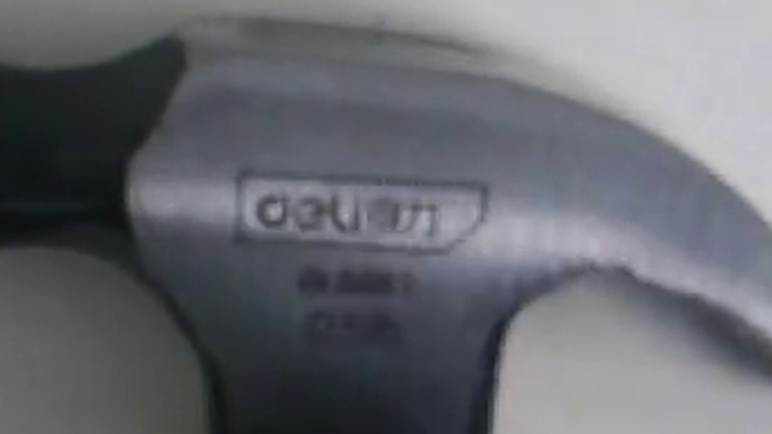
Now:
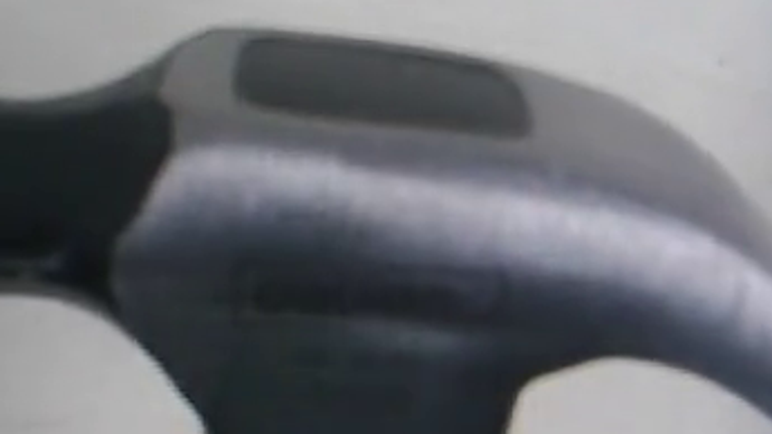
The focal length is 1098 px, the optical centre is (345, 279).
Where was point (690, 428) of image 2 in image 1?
out of view
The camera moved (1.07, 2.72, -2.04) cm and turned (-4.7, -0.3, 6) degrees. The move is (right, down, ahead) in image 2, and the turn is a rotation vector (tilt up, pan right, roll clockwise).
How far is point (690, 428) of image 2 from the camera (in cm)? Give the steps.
Match in image 1: out of view, so can't triangulate
Depth ~ 16.2 cm
